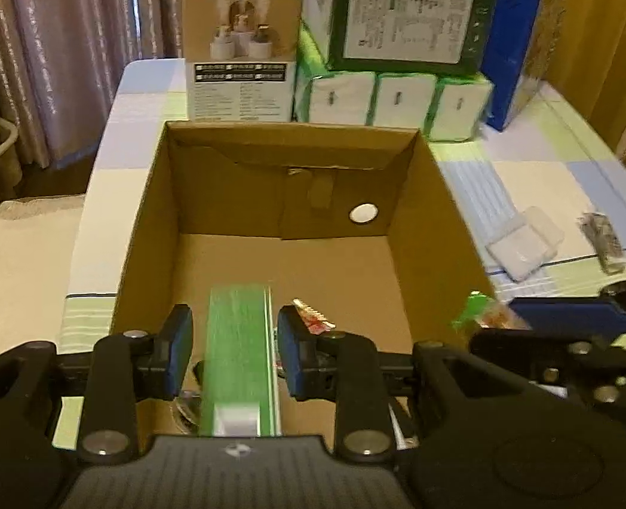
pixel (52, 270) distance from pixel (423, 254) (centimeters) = 63.3
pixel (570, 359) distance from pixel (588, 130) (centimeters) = 74.0
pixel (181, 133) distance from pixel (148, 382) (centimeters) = 27.3
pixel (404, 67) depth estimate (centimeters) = 49.2
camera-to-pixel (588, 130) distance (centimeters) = 67.8
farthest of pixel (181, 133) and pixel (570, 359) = pixel (181, 133)
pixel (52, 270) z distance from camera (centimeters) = 68.6
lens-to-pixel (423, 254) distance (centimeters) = 36.1
